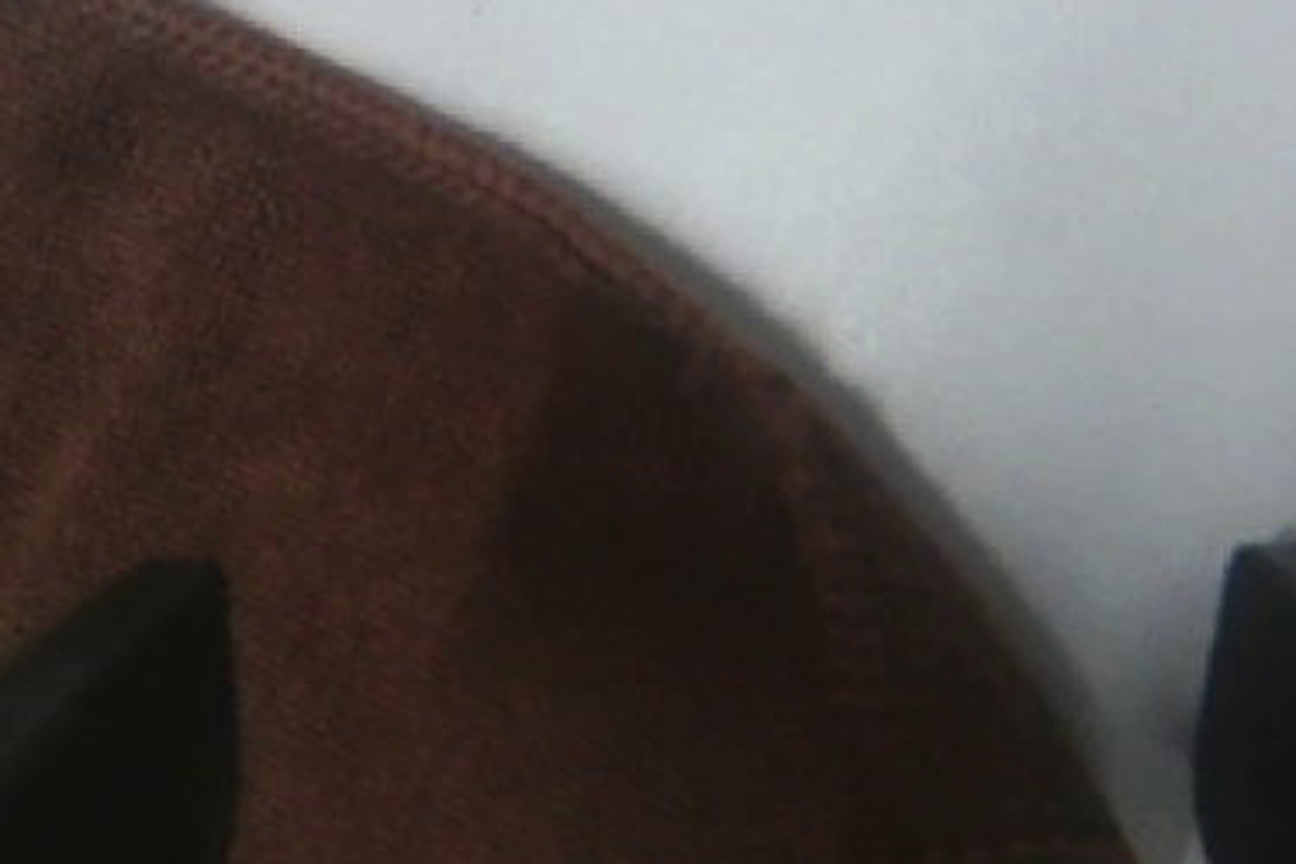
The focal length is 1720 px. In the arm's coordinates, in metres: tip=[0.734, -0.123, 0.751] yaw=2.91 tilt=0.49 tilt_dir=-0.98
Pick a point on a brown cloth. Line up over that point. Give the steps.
Brown cloth: pixel (668, 806)
Where the gripper would land: (783, 637)
Gap right in the image ≈ -0.010 m
Gap up in the image ≈ -0.016 m
Image right, in the arm's axes = (cos(yaw), sin(yaw)) = (cos(2.91), sin(2.91)) = (-0.973, 0.230)
Image up, in the arm's axes = (-sin(yaw), cos(yaw)) = (-0.230, -0.973)
Move = gap right × image right + gap up × image up = -0.010 × (-0.973, 0.230) + (-0.016) × (-0.230, -0.973) = (0.013, 0.013) m
Goal = tip + move = (0.734, -0.123) + (0.013, 0.013) = (0.747, -0.110) m
Length of the move = √(0.013² + 0.013²) = 0.018 m
Lined up before the move (within 0.02 m)? 0.018 < 0.02, so yes
